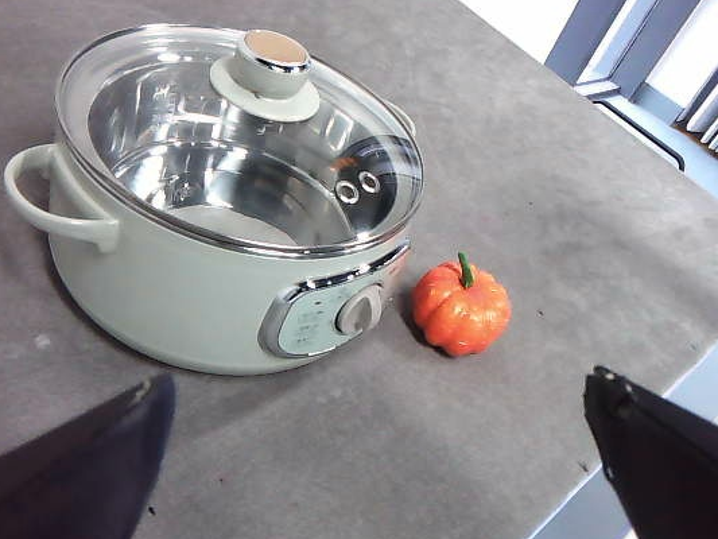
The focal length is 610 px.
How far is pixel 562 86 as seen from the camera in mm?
1027

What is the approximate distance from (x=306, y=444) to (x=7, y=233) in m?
0.268

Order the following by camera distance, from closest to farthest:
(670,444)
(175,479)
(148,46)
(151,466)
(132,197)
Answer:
(670,444) < (151,466) < (132,197) < (175,479) < (148,46)

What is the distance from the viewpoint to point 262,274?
0.340 meters

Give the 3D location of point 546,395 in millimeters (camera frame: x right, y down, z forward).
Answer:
(160, 108, 519)

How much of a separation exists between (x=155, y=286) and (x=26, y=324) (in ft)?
0.394

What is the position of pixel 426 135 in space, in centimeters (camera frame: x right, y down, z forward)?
(8.5, -16.8, 76.4)

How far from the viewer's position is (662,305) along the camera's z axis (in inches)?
26.35

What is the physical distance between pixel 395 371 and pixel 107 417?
0.386 m

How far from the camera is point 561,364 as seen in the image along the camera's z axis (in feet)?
1.811

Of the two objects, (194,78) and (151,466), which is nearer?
(151,466)

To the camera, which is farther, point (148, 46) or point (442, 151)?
point (442, 151)

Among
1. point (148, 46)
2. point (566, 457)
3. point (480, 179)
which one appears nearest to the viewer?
point (148, 46)

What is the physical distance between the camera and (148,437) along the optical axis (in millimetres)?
118

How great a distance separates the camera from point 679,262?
0.745 m

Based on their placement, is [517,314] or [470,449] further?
[517,314]

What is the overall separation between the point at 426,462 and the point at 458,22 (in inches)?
34.92

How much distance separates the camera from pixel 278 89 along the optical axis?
1.220ft

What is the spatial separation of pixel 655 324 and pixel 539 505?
0.967ft

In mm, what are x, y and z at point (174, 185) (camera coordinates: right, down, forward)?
(-148, -68, 499)

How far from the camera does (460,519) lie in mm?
412

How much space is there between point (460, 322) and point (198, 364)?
0.206 metres

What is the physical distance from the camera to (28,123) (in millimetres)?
550
